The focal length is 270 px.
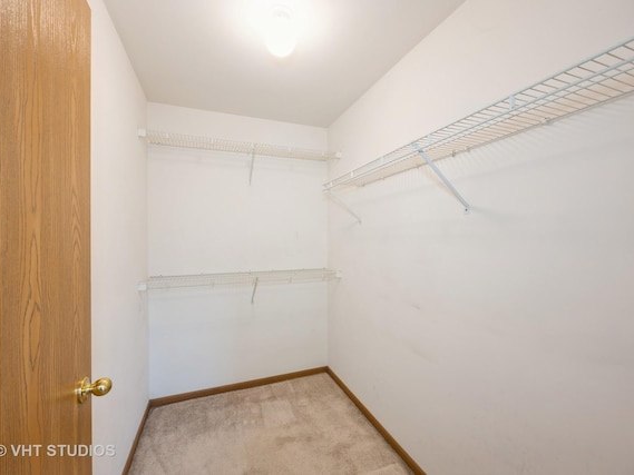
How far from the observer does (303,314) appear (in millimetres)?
2730

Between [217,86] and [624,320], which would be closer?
[624,320]

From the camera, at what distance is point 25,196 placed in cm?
53

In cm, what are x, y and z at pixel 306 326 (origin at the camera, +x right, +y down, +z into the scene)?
(-11, 91, 274)

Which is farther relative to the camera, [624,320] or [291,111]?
[291,111]

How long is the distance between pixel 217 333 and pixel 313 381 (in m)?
1.04

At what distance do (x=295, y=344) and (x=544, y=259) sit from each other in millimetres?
2217

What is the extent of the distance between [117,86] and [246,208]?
127 centimetres

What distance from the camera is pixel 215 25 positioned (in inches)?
56.7

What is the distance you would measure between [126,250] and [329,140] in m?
2.04

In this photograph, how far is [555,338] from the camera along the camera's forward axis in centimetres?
100

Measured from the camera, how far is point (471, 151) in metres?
1.29

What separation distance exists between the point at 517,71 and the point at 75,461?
6.50ft

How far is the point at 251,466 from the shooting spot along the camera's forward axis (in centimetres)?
167

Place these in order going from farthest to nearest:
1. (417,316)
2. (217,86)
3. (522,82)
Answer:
(217,86) > (417,316) > (522,82)

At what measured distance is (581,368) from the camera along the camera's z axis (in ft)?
3.06

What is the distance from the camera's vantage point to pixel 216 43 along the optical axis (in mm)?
1582

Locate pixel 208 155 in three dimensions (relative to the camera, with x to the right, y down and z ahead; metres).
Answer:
(-0.96, -0.73, 2.39)

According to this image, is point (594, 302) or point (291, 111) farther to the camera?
point (291, 111)

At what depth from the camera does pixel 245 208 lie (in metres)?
2.53

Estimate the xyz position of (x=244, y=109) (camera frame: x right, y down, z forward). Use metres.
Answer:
(-0.64, -1.13, 2.37)

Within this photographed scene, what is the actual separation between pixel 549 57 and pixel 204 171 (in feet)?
7.57

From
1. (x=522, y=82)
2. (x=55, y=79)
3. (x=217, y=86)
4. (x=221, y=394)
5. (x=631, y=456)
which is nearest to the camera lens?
(x=55, y=79)
